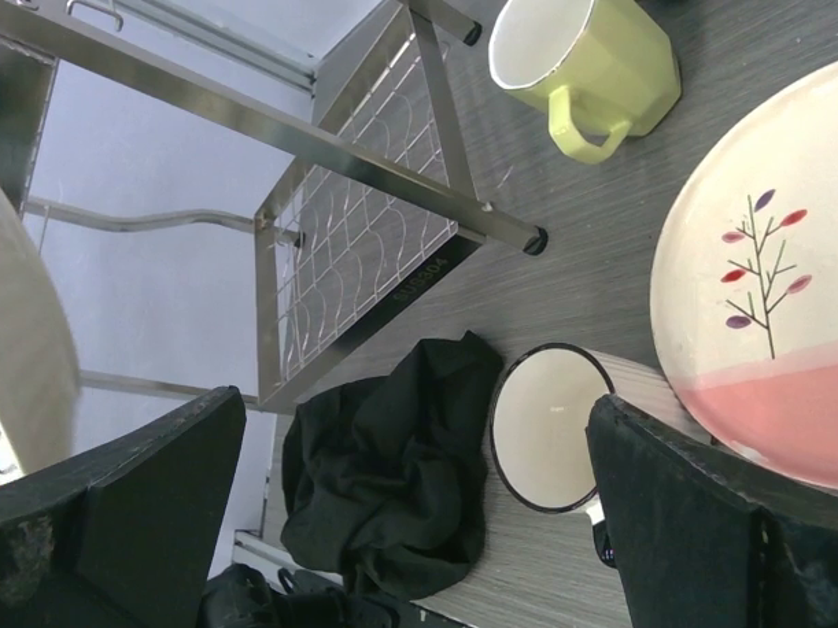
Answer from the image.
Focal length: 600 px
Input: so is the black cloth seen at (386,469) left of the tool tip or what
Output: Yes.
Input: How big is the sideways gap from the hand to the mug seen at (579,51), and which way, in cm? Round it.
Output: right 9
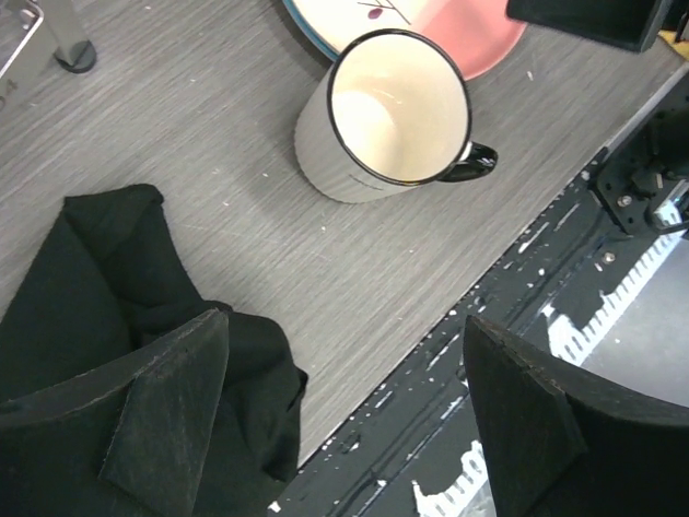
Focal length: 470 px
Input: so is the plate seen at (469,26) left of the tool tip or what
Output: No.
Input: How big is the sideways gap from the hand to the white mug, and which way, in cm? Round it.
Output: right 2
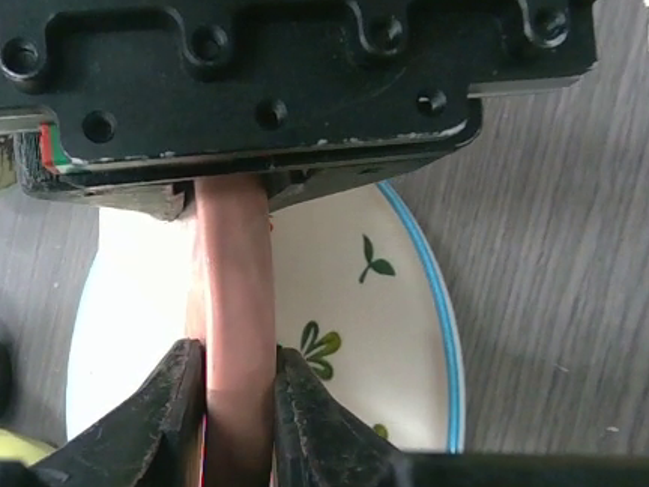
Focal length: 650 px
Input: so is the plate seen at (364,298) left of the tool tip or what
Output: No.
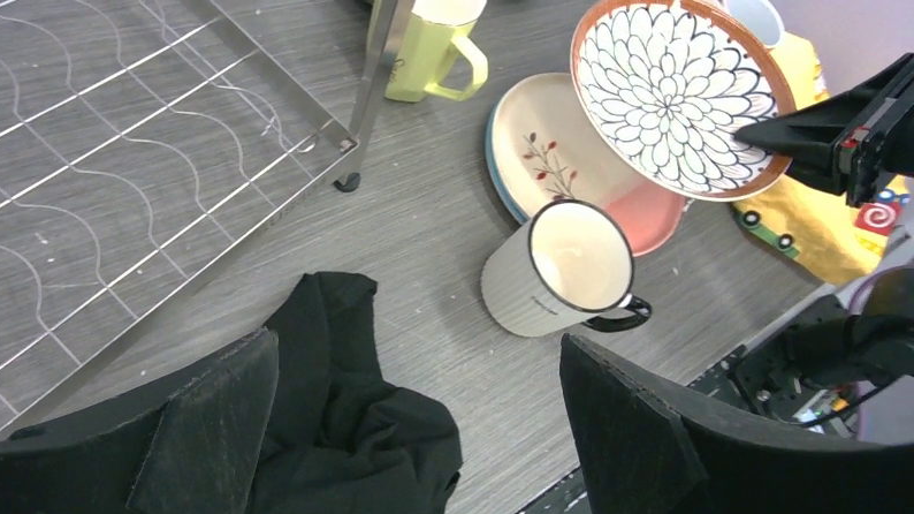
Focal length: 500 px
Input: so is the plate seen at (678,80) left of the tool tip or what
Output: No.
